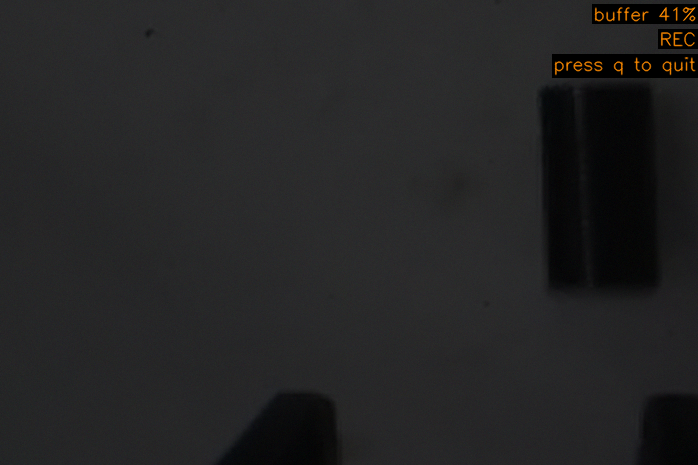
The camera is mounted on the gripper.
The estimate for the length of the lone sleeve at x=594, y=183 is 3.2 cm.
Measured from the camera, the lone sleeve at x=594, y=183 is 18.2 cm away.
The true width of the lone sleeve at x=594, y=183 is 1.8 cm.
